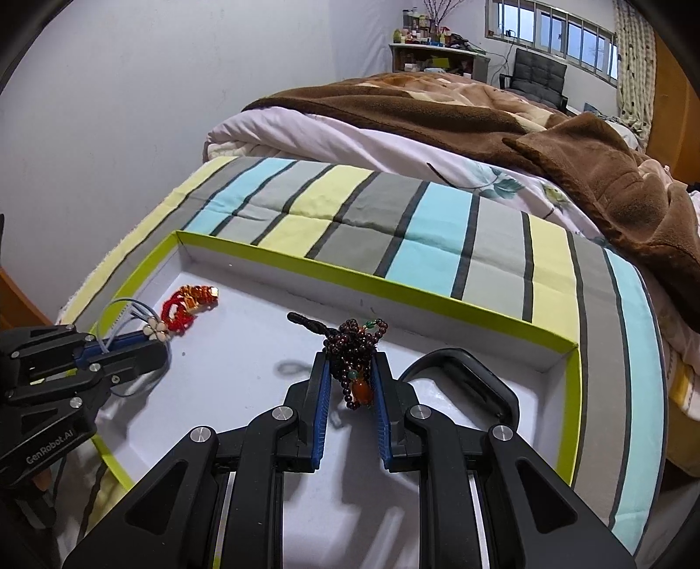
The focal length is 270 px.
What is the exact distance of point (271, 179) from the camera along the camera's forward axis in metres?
0.261

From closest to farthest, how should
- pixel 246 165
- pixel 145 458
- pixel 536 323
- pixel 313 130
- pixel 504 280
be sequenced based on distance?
pixel 145 458
pixel 536 323
pixel 504 280
pixel 246 165
pixel 313 130

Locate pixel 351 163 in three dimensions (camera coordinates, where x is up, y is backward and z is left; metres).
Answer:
(0.216, -0.407, -0.006)

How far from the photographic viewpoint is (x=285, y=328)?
0.502 feet

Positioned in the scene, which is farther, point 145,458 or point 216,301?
point 216,301

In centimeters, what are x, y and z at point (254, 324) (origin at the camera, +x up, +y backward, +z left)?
(-1.9, -15.5, 5.6)

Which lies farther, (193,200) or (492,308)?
(193,200)

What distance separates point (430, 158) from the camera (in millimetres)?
351

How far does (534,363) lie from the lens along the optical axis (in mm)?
115

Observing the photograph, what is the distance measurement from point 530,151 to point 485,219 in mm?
295

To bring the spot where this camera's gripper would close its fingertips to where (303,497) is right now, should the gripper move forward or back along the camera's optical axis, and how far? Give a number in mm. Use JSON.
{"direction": "back", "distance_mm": 32}

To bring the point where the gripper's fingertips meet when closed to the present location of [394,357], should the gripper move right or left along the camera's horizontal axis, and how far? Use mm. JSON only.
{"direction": "right", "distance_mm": 23}

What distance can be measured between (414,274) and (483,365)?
7.8 cm

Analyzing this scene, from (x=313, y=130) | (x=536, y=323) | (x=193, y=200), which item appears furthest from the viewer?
(x=313, y=130)

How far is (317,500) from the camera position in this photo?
9.6cm

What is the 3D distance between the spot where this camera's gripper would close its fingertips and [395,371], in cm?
2.3

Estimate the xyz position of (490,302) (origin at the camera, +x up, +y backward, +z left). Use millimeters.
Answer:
(-5, -155, -91)

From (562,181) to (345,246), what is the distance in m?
0.379

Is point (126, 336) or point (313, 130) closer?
point (126, 336)

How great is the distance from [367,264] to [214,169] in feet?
0.901

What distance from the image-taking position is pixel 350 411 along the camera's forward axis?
4.80 inches

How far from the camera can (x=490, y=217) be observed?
20.3 cm

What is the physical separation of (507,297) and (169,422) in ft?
0.737

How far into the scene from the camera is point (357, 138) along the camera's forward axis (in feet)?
1.335

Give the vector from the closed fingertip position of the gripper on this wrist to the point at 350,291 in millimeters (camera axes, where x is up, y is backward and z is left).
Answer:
(38, -13, 0)

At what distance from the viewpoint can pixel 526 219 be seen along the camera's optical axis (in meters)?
0.202

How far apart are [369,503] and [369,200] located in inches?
8.37
